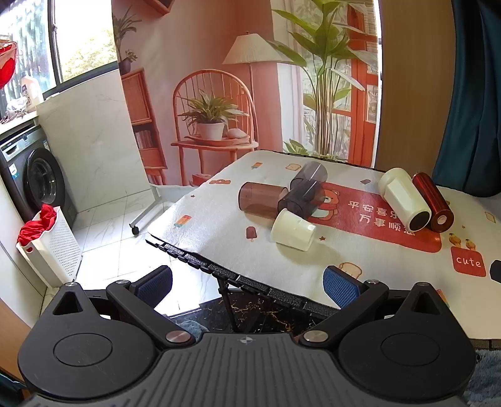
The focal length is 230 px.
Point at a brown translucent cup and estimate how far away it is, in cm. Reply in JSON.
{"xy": [261, 200], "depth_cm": 47.6}
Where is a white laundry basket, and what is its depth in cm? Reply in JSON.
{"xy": [52, 247], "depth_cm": 86.3}
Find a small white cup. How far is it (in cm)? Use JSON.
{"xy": [293, 230], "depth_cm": 39.3}
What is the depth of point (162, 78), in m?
0.922
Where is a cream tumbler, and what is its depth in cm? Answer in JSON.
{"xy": [402, 199], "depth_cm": 41.4}
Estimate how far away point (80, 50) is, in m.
1.077
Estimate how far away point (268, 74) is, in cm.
78.8
